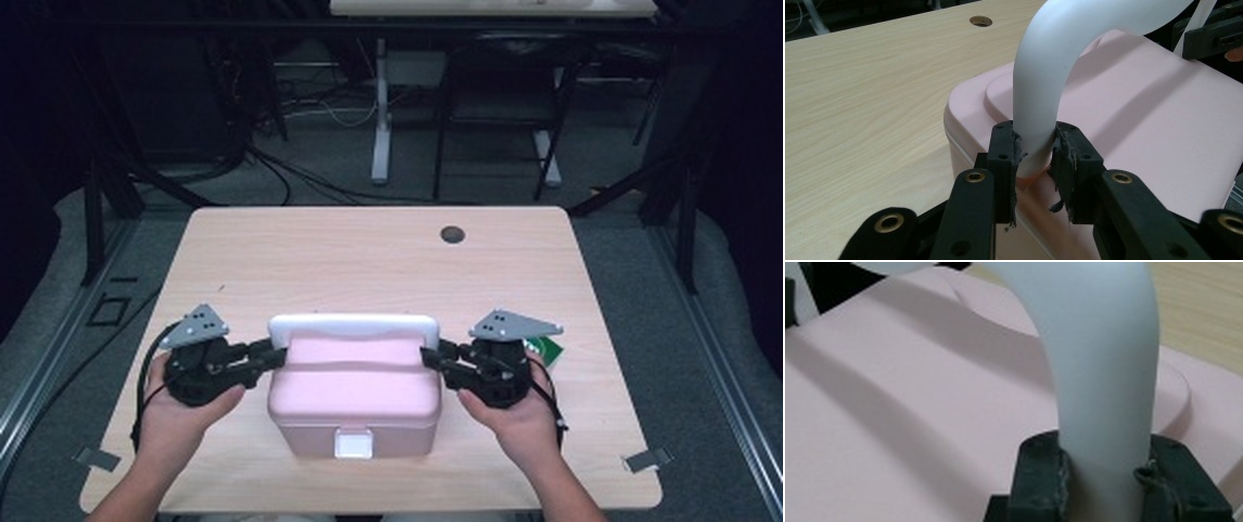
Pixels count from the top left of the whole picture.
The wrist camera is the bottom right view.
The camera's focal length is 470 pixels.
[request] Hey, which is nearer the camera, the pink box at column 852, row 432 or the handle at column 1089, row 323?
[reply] handle
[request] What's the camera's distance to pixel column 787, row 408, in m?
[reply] 0.187
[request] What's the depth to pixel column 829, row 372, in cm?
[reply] 20.1
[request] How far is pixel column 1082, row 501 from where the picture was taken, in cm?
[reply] 9.0
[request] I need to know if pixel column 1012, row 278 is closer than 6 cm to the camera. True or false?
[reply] False.
